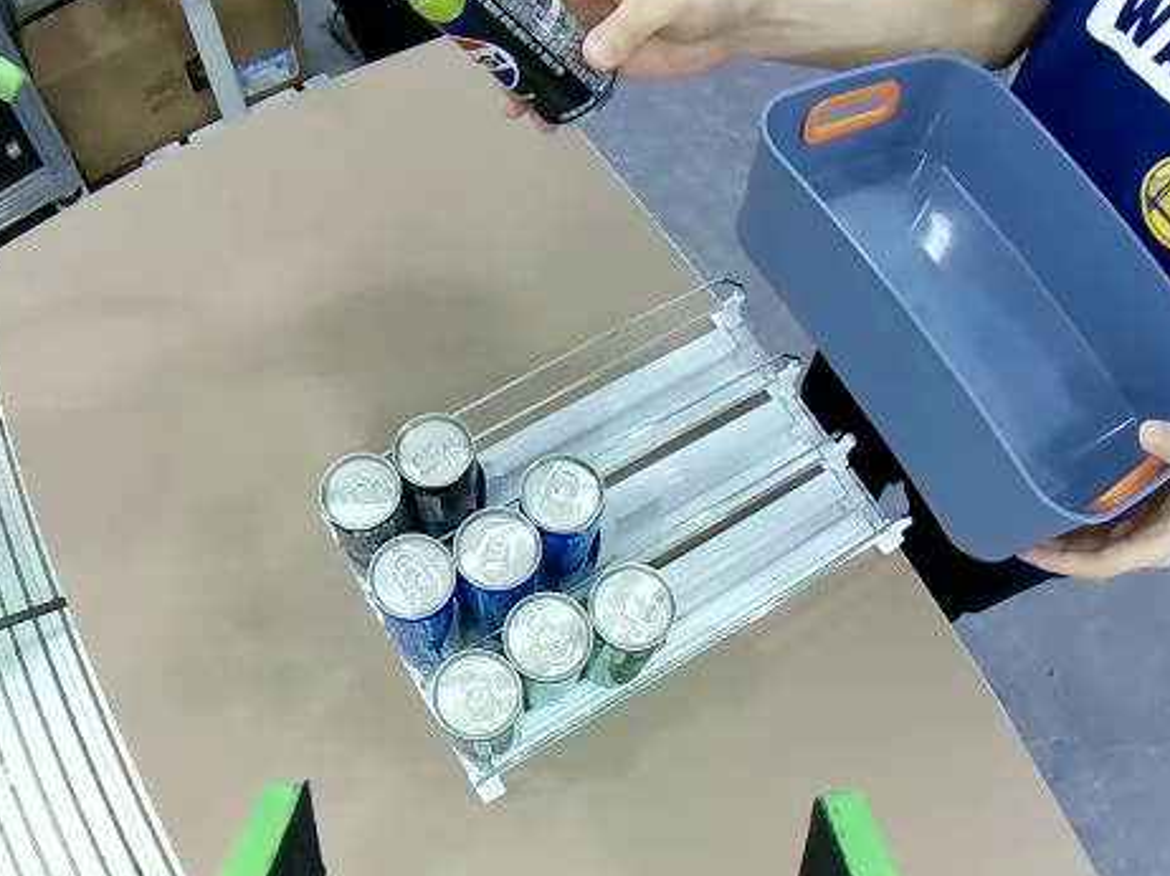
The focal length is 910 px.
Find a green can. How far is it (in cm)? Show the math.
Pixel: (634, 603)
Endpoints: (592, 624), (671, 626)
Size in pixels = √((671 - 592)² + (626 - 624)²) = 79 px
Physical size ≈ 4.5 cm
Distance = focal length · physical size / size in pixels = 910 · 4.5 / 79 = 51.8 cm
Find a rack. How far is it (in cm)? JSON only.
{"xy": [735, 494], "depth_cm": 69.3}
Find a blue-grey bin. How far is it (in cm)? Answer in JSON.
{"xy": [993, 317], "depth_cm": 51.3}
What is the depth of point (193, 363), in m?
0.726
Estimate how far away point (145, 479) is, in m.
0.692
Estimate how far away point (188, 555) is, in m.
0.674
